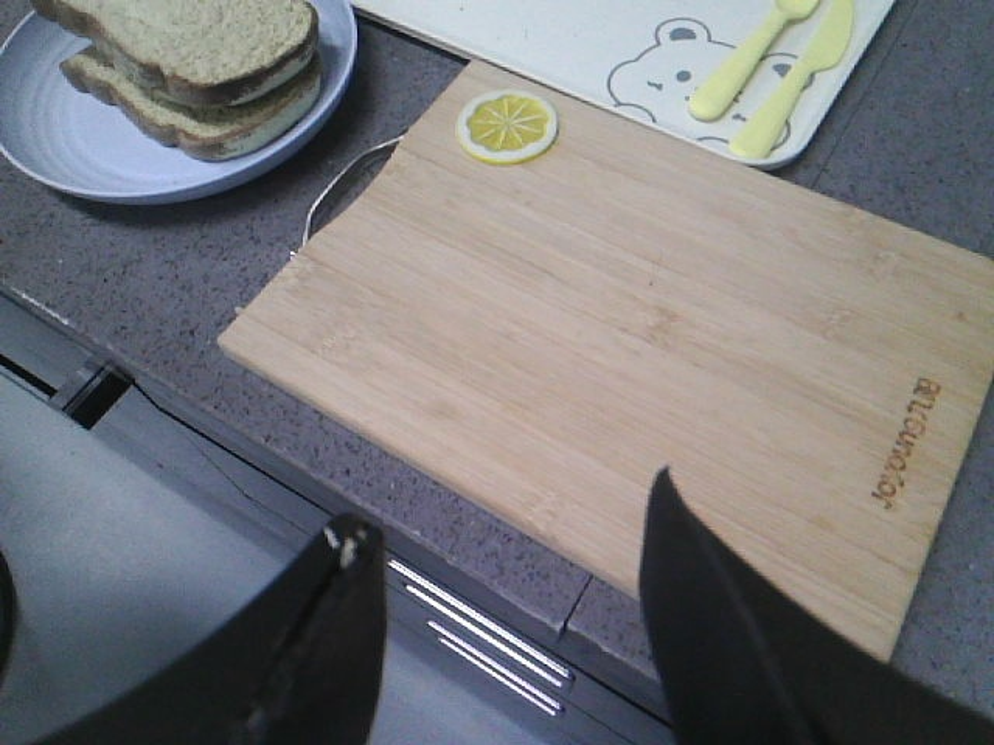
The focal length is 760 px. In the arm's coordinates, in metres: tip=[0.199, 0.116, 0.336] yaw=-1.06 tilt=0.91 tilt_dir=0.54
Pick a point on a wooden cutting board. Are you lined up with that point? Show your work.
Wooden cutting board: pixel (595, 314)
Going straight down, the gripper lands at: (534, 725)
Error right in the picture ≈ 0.038 m
Error up in the picture ≈ 0.183 m
Picture right, in the arm's axes = (cos(yaw), sin(yaw)) = (cos(-1.06), sin(-1.06)) = (0.489, -0.872)
Picture up, in the arm's axes = (-sin(yaw), cos(yaw)) = (0.872, 0.489)
Move = error right × picture right + error up × picture up = 0.038 × (0.489, -0.872) + 0.183 × (0.872, 0.489) = (0.178, 0.056) m
Target = tip + move = (0.199, 0.116) + (0.178, 0.056) = (0.377, 0.172) m
Distance to move = √(0.178² + 0.056²) = 0.187 m
Lined up (within 0.02 m)? 0.187 ≥ 0.02, so no
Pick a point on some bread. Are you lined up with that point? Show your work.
Bread: pixel (205, 53)
Going straight down, the gripper lands at: (534, 725)
Error right in the picture ≈ -0.169 m
Error up in the picture ≈ 0.338 m
Picture right, in the arm's axes = (cos(yaw), sin(yaw)) = (cos(-1.06), sin(-1.06)) = (0.489, -0.872)
Picture up, in the arm's axes = (-sin(yaw), cos(yaw)) = (0.872, 0.489)
Move = error right × picture right + error up × picture up = -0.169 × (0.489, -0.872) + 0.338 × (0.872, 0.489) = (0.212, 0.313) m
Target = tip + move = (0.199, 0.116) + (0.212, 0.313) = (0.411, 0.429) m
Distance to move = √(0.212² + 0.313²) = 0.378 m
Lined up (within 0.02 m)? 0.378 ≥ 0.02, so no
